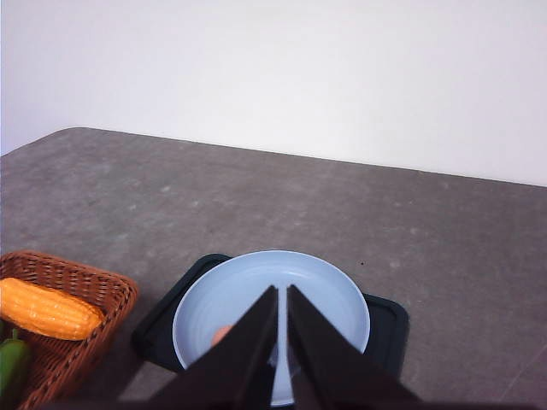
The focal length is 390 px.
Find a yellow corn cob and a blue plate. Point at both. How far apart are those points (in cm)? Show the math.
Yellow corn cob: pixel (44, 311), depth ~ 38.9 cm
Blue plate: pixel (219, 298), depth ~ 44.4 cm
Difference across the image ~ 16.6 cm
Depth difference = 44.4 - 38.9 = 5.5 cm
Distance = sqrt(difference across the image**2 + depth difference**2) = sqrt(16.6**2 + 5.5**2) = 17.5 cm
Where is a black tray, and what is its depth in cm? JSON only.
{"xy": [152, 335], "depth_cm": 41.8}
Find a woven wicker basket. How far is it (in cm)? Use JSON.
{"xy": [67, 273], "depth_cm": 43.2}
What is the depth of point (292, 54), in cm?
70.6
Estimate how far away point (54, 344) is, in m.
0.406
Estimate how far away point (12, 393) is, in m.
0.342
